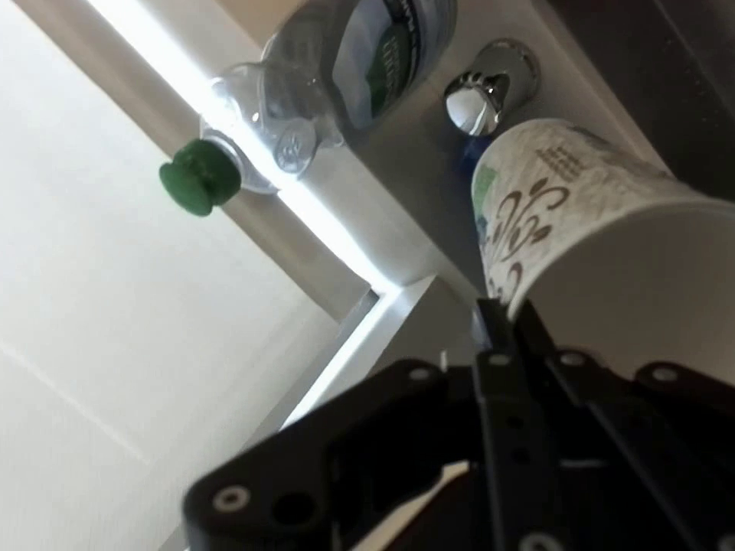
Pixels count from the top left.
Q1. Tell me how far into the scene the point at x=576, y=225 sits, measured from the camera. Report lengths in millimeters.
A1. It's 146 mm away.

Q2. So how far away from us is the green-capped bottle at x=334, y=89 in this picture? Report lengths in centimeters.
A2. 28.4 cm from the camera.

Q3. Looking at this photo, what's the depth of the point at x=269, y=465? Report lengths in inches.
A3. That's 3.7 in.

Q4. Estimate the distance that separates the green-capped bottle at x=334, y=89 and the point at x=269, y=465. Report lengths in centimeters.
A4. 22.8 cm or so.

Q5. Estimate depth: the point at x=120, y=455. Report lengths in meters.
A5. Approximately 0.369 m.

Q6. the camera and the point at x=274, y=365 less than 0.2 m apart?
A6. nope

